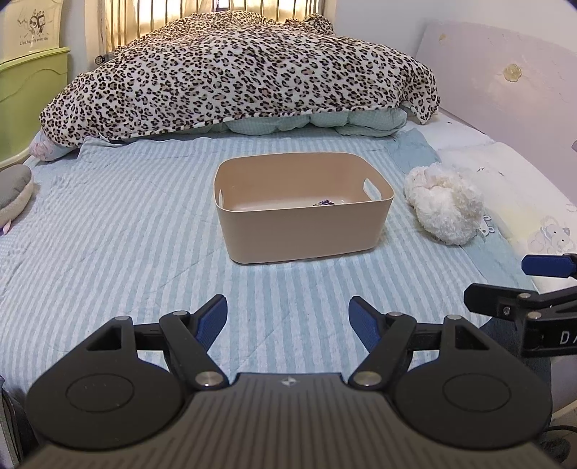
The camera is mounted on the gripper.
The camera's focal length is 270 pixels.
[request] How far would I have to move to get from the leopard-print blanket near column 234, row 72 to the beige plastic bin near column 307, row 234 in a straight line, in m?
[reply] approximately 0.631 metres
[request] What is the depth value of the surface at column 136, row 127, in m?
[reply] approximately 0.766 metres
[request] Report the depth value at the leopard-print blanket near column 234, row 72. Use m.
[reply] approximately 0.726 metres
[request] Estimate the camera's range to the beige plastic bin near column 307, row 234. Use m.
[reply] approximately 0.413 metres
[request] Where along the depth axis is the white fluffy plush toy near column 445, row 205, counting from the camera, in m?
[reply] approximately 0.482 metres
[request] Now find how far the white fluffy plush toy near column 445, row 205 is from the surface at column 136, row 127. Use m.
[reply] approximately 0.942 metres
